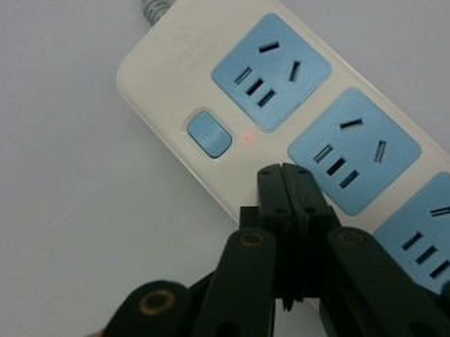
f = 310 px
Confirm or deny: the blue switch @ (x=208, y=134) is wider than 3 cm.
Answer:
No.
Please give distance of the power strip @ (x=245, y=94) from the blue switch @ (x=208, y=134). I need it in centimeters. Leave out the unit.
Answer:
2.0
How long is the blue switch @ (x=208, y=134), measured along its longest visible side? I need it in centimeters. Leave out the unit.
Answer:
1.9
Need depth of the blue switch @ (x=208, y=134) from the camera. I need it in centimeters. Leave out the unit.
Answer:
11.8
